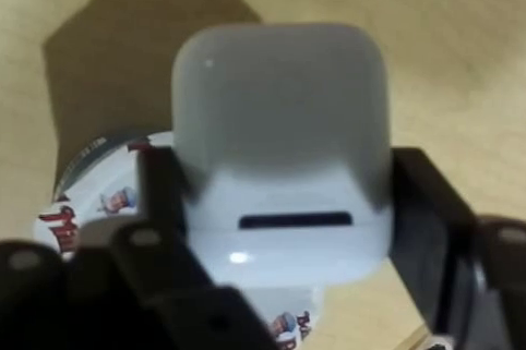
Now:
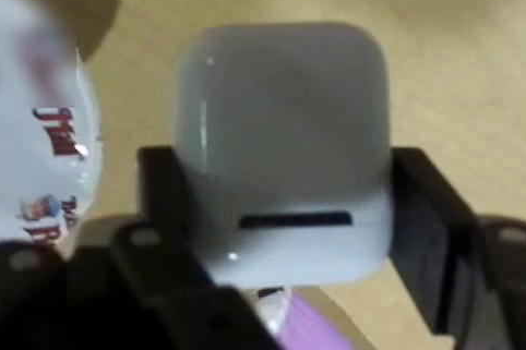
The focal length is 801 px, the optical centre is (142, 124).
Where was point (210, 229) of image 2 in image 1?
moved
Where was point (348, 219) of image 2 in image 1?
moved
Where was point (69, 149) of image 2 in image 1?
hidden
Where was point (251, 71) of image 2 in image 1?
moved
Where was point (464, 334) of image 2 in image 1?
on the gripper
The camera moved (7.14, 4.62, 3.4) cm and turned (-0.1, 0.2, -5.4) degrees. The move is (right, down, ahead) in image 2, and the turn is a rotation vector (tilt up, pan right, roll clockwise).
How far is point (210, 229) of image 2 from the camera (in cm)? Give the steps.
Same point in image 1: it moved, so can't triangulate
Depth by eye: about 15.3 cm
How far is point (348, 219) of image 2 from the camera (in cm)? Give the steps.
Same point in image 1: it moved, so can't triangulate
Depth by eye: about 15.3 cm
